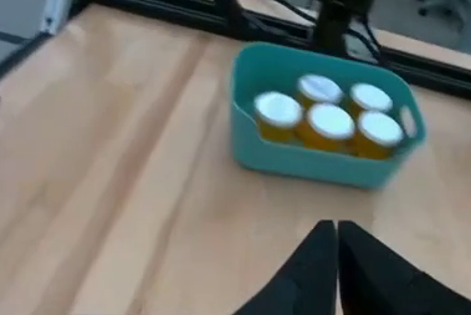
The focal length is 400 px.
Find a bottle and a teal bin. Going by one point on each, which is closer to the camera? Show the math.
Bottle: at (277, 108), depth: about 39.4 cm
Teal bin: at (270, 66), depth: about 46.7 cm
Depths: 39.4 < 46.7
Closer: bottle
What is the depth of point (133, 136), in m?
0.417
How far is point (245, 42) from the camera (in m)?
0.614
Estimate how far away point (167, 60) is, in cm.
53.2
